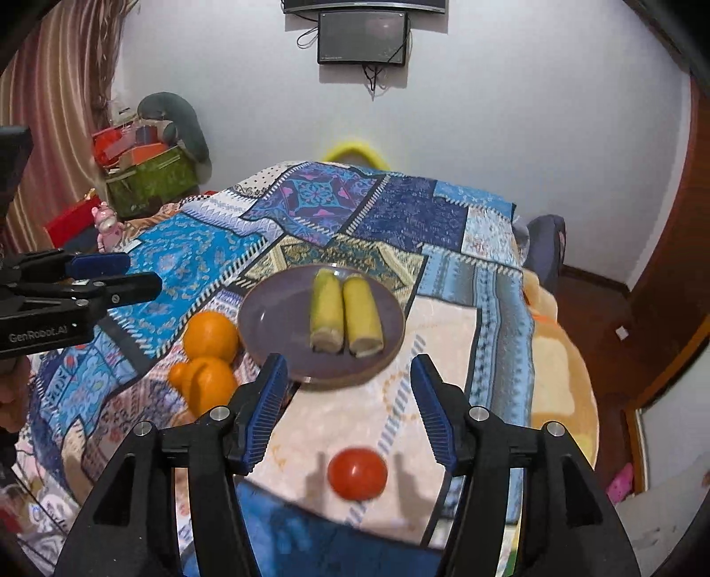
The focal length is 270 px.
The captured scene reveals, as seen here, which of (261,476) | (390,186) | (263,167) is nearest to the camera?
(261,476)

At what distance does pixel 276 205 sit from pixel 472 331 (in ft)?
1.291

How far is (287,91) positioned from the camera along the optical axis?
1.066 metres

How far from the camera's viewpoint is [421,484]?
191 millimetres

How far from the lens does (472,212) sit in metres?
0.503

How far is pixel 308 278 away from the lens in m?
0.372

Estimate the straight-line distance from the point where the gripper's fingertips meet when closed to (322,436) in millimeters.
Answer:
135

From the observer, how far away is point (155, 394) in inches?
9.14

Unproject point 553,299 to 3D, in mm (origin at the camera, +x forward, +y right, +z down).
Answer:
(426, 403, 10)

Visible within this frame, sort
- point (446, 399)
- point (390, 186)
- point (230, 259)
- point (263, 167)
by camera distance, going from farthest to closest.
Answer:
1. point (263, 167)
2. point (390, 186)
3. point (230, 259)
4. point (446, 399)

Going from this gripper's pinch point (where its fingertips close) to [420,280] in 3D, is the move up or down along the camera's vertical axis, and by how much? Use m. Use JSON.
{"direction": "up", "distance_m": 0.058}

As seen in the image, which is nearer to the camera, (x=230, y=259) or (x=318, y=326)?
(x=318, y=326)

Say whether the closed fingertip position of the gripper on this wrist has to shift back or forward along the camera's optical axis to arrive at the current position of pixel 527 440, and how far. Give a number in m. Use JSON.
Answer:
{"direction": "back", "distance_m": 0.068}

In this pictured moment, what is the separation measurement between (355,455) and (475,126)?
4.456ft

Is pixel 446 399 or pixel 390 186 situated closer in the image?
pixel 446 399

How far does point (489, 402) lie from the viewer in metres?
0.247

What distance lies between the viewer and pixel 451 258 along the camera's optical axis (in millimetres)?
443

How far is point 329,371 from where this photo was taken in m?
0.259

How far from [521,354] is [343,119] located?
127.2 cm

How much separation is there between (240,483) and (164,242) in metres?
0.398

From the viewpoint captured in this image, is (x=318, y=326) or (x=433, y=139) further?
(x=433, y=139)

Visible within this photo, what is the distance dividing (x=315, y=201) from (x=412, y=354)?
374 millimetres

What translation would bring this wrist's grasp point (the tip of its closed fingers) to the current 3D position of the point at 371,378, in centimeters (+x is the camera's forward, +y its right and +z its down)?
(14.0, 2.4, 4.9)

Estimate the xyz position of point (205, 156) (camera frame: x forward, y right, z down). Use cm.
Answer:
(132.4, -83.8, -81.7)

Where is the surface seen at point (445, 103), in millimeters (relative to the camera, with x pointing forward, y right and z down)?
(971, 448, -871)

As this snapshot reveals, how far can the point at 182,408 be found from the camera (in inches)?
9.08

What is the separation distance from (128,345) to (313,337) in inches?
9.36
